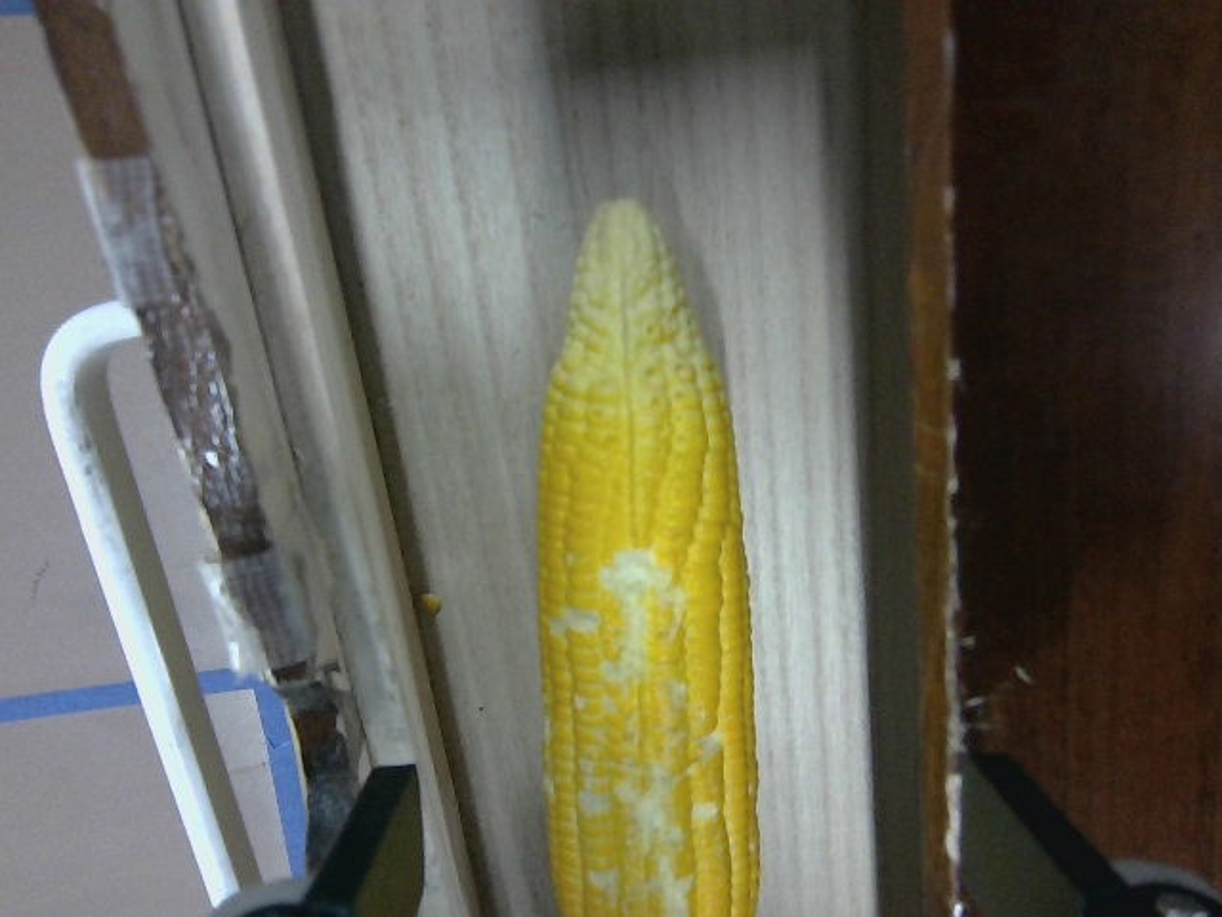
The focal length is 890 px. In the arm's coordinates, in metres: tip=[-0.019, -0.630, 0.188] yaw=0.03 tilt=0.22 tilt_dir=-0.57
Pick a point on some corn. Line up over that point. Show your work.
Corn: at (642, 564)
Where the gripper would land: (655, 713)
Offset right in the picture ≈ -0.002 m
Offset up in the picture ≈ 0.032 m
Picture right, in the arm's axes = (cos(yaw), sin(yaw)) = (cos(0.03), sin(0.03)) = (1.000, 0.030)
Picture up, in the arm's axes = (-sin(yaw), cos(yaw)) = (-0.030, 1.000)
Move = offset right × picture right + offset up × picture up = -0.002 × (1.000, 0.030) + 0.032 × (-0.030, 1.000) = (-0.003, 0.032) m
Target = tip + move = (-0.019, -0.630) + (-0.003, 0.032) = (-0.022, -0.598) m
Length of the move = √((-0.003)² + 0.032²) = 0.032 m
Lined up to begin with (within 0.02 m)? 0.032 ≥ 0.02, so no
